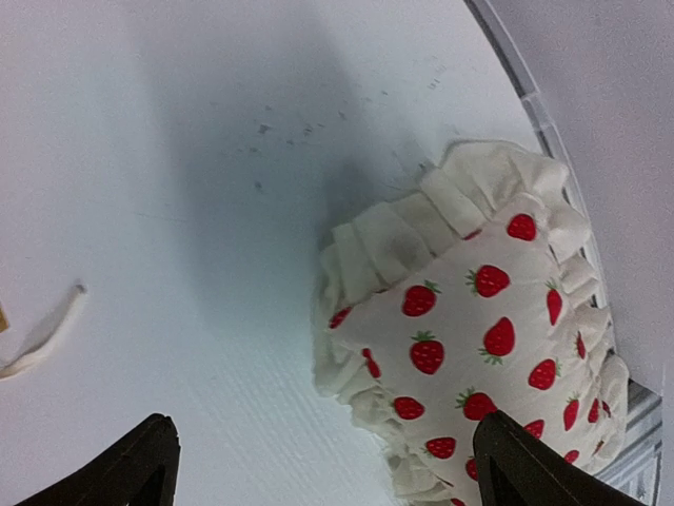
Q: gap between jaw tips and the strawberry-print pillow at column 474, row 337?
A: 0.098m
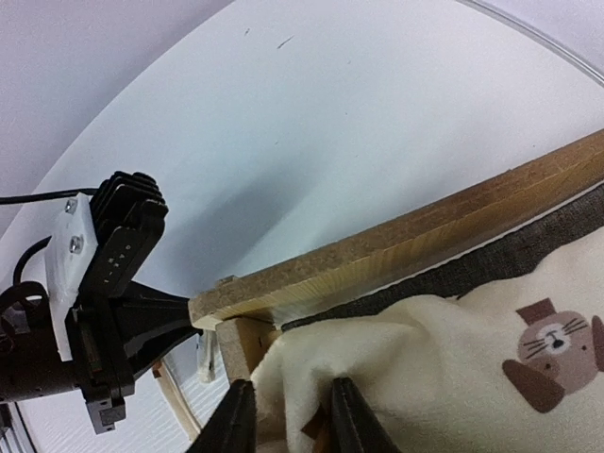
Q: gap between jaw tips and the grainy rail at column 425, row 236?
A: 0.069m
